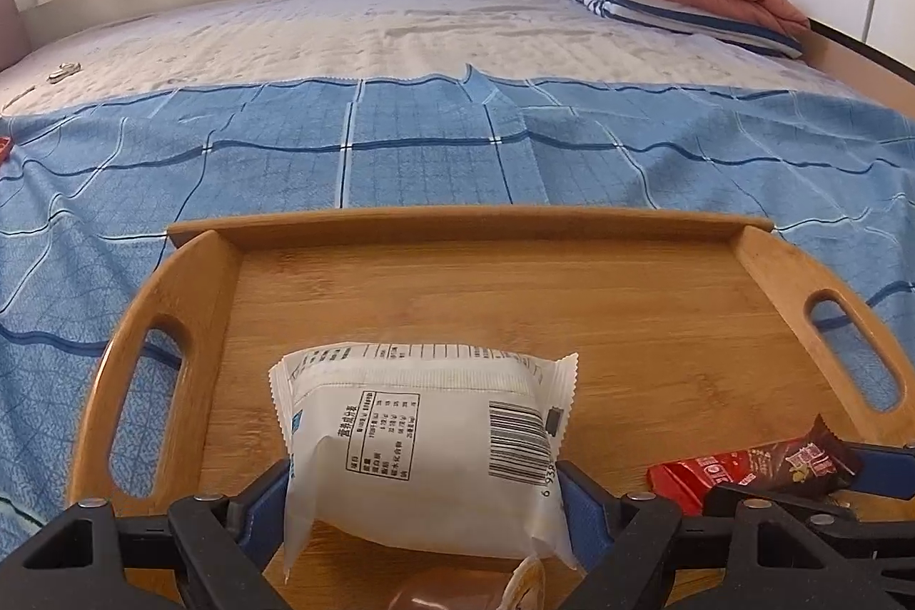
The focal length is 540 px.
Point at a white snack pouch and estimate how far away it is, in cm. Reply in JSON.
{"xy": [413, 446], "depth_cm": 12.9}
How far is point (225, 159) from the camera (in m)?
0.35
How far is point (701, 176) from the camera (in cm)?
37.8
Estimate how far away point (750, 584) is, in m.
0.06
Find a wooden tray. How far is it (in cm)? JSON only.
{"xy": [682, 314], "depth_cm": 24.8}
